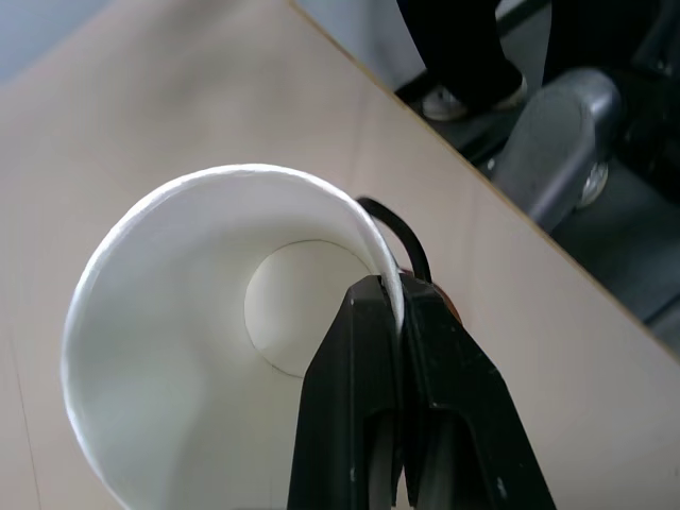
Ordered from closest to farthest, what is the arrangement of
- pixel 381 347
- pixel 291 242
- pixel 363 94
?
1. pixel 381 347
2. pixel 291 242
3. pixel 363 94

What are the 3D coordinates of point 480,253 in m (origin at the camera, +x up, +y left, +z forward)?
(0.003, -0.089, 0.266)

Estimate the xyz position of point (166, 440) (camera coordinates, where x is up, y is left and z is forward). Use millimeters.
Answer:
(-40, 38, 91)

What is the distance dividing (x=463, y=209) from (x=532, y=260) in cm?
5.4

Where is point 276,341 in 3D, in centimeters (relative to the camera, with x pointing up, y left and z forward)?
(-3.0, 2.3, 15.0)

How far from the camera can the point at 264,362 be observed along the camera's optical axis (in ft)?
0.477

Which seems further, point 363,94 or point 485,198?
point 363,94

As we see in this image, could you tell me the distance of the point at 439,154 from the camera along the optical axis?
11.75 inches

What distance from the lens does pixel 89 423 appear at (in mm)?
80

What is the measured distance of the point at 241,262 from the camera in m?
0.133

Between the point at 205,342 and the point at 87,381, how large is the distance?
4.4 cm

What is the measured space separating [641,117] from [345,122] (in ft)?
0.904

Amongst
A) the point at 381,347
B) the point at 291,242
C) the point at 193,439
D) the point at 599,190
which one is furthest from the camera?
the point at 599,190

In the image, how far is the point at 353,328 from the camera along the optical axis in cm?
6.8

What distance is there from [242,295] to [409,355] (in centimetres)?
8.9

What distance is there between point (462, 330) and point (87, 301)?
0.069 metres

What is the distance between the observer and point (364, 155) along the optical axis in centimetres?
31.8

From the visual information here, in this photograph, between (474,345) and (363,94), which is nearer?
(474,345)

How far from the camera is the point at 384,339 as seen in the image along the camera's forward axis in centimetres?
6.6

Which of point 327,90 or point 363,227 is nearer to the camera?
point 363,227

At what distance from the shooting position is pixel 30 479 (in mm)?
316

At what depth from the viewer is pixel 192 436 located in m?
0.097

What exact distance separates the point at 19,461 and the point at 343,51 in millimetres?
426
